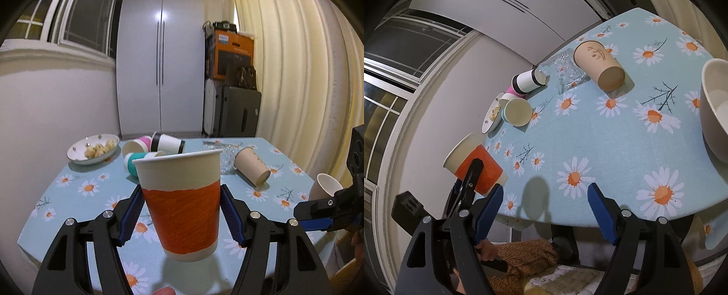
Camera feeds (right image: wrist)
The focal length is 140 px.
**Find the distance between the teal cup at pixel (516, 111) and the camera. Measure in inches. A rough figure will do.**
14 inches

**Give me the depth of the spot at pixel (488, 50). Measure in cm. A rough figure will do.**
107 centimetres

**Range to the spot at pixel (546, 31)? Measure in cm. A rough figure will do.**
106 centimetres

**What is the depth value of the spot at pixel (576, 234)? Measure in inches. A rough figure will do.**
22 inches

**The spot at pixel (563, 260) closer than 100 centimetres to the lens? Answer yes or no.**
Yes

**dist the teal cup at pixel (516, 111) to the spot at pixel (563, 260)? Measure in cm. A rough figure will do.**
62 centimetres

